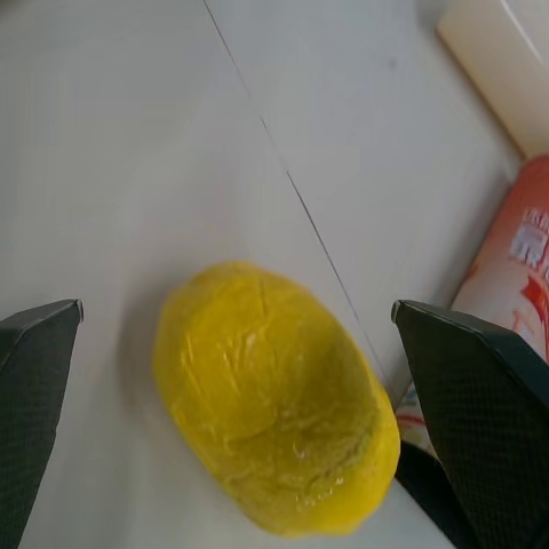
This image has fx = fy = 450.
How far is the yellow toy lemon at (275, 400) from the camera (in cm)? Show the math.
True size: about 4.4 cm
Edges: (201, 459), (352, 341)
Size in pixels = sqrt((352 - 201)^2 + (459 - 341)^2) = 192 px
Depth = focal length * true size / size in pixels = 450 * 4.4 / 192 = 10.3 cm
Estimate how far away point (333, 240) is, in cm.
19.0
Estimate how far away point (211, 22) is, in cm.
19.0
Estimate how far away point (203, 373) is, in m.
0.10
